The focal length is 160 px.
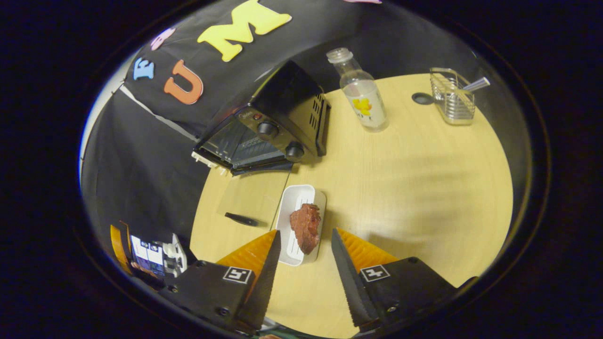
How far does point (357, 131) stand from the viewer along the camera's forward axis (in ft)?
0.995

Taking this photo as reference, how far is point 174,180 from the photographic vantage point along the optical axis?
0.862 m

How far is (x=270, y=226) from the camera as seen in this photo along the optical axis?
32.5cm

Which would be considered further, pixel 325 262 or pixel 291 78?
pixel 291 78

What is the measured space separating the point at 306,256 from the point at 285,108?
274 millimetres

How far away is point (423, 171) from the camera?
186mm

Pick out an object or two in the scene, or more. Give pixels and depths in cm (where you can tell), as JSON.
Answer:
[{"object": "electric oven", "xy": [273, 127], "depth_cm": 22.3}, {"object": "white tray", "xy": [296, 207]}, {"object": "food", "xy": [306, 227]}, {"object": "wooden table", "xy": [424, 188], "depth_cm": 17.6}]

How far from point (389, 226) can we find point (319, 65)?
0.543 metres

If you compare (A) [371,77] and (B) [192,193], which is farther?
(B) [192,193]

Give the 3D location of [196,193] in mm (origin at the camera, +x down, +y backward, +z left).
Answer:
(191, -1014, 874)

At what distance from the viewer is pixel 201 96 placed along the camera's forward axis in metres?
0.524

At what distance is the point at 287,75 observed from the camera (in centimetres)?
25.0

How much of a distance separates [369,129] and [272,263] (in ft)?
0.984

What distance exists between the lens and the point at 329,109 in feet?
1.294

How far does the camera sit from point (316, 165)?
0.328m

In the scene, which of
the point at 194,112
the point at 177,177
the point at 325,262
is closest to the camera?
the point at 325,262

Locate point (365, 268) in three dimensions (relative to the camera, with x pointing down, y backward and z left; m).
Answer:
(0.065, -0.067, -0.038)

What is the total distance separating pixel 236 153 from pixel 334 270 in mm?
487
